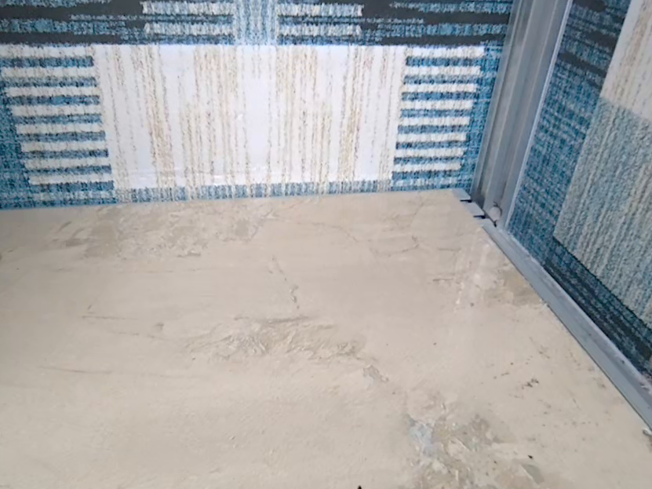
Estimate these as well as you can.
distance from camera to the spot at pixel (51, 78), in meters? That's 0.423 meters.
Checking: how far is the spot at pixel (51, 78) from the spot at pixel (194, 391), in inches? The distance is about 11.1 inches.
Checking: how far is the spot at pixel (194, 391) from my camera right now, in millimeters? 273 millimeters.
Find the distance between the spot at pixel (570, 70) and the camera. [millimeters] Roughly 445 millimeters.
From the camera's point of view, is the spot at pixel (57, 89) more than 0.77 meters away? no
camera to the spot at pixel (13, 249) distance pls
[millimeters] Somewhere near 370 millimeters.
